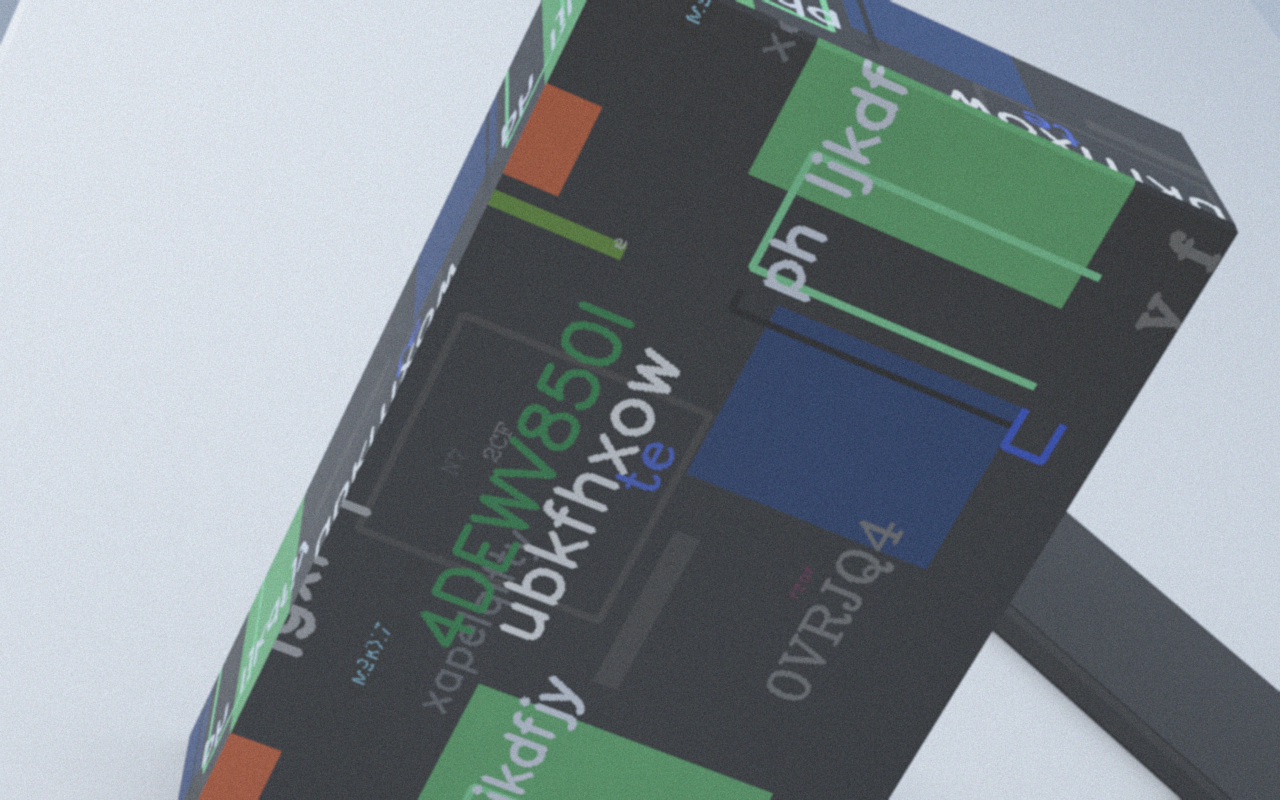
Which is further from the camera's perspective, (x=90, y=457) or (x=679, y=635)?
(x=90, y=457)

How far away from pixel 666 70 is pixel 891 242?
0.137 feet

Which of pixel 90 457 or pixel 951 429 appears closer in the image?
pixel 951 429

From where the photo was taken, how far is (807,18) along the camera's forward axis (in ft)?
1.261

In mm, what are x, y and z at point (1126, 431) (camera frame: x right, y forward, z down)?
(143, 810, 9)

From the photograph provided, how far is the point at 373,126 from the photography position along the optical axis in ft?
2.451

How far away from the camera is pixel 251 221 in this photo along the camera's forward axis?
659 millimetres

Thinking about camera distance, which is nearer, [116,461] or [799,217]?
[799,217]

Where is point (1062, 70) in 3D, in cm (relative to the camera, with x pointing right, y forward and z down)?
(17.6, 114.9, -13.8)

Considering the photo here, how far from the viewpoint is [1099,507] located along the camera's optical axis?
0.749 metres

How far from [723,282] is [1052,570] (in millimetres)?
302

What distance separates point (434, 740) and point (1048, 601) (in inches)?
10.46

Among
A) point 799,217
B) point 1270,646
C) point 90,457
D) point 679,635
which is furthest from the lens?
point 1270,646

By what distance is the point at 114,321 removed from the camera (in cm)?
58.5

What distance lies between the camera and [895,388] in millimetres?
403

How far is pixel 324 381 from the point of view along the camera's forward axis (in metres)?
0.606

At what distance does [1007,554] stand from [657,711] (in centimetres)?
5.9

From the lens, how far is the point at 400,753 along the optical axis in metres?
0.428

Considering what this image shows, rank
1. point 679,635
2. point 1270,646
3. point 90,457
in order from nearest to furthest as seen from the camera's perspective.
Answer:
point 679,635
point 90,457
point 1270,646

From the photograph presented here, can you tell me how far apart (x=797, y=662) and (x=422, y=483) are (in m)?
0.065

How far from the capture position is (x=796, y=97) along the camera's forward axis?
0.382m

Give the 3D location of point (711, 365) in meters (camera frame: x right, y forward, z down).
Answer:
(0.010, 0.400, -0.005)

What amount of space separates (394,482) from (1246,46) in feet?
3.372
